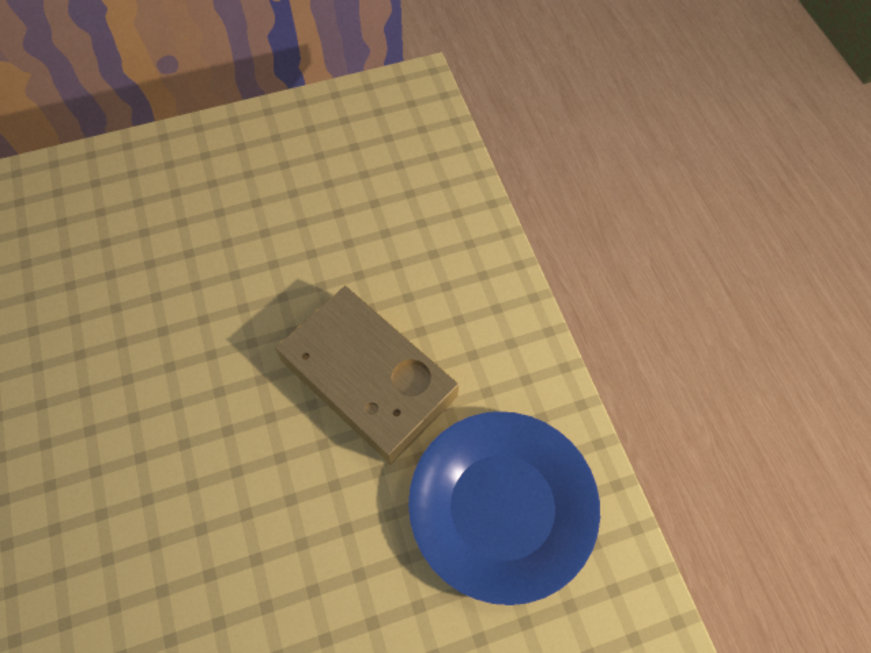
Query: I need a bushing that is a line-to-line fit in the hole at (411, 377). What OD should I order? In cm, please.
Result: 3 cm
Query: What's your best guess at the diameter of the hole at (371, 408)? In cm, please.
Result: 1 cm
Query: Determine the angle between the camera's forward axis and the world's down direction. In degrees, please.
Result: 25°
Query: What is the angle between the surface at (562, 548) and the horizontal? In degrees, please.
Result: 24°
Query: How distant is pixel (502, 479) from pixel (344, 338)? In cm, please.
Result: 16 cm
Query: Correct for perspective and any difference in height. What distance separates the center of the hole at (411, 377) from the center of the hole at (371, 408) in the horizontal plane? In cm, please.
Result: 4 cm
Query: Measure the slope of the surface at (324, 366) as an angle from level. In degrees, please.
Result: 0°
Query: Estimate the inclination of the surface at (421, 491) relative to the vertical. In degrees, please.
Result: 68°
